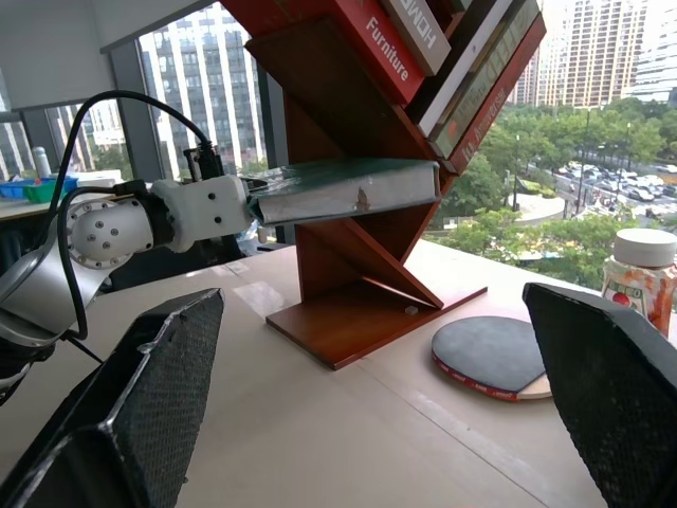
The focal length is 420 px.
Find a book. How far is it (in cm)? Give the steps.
Pixel: (340, 187)
Edge pixels: (252, 197), (437, 178)
Span in pixels = √((437 - 252)² + (197 - 178)²) = 186 px
Physical span ≈ 15.8 cm
Depth = focal length · physical span / span in pixels = 420 · 15.8 / 186 = 35.7 cm
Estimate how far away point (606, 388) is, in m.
0.070
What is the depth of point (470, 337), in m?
0.451
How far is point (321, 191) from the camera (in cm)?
33.0
